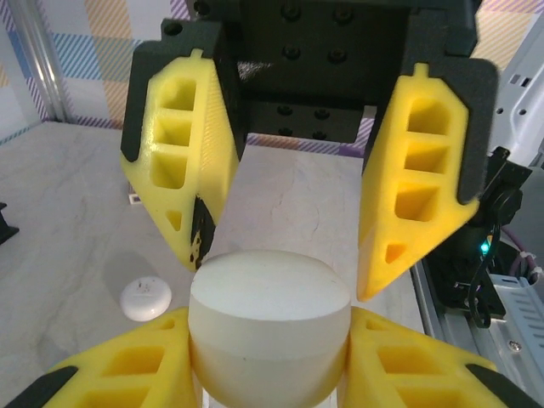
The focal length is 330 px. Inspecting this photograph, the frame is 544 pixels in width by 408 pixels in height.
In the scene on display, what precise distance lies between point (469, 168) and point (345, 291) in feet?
0.153

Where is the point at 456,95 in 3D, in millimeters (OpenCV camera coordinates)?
(51, -30, 89)

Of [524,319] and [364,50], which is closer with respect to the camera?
[364,50]

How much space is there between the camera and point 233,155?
0.137m

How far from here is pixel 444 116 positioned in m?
0.090

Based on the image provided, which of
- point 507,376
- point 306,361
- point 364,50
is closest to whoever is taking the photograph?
point 306,361

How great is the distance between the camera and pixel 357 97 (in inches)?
5.20

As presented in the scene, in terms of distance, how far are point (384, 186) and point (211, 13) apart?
0.083 metres

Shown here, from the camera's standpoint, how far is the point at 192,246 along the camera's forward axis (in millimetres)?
97

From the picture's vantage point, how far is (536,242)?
1.523ft

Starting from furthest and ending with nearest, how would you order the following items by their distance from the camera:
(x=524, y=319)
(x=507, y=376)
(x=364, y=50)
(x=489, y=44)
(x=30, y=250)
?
1. (x=489, y=44)
2. (x=30, y=250)
3. (x=524, y=319)
4. (x=507, y=376)
5. (x=364, y=50)

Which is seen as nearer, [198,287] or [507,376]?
[198,287]

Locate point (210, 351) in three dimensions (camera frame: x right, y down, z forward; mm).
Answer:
(-12, 30, 68)

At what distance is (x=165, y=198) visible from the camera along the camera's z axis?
0.097 meters

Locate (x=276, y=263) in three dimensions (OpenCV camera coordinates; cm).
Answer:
(0.2, 1.5, 8.7)

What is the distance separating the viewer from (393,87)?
0.097 meters

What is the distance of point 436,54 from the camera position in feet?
0.298

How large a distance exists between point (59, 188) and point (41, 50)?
0.368 metres

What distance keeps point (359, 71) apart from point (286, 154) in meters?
0.518

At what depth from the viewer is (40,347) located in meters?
0.300

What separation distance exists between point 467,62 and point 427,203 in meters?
0.040

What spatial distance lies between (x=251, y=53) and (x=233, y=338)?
100mm

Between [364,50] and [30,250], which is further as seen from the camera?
[30,250]
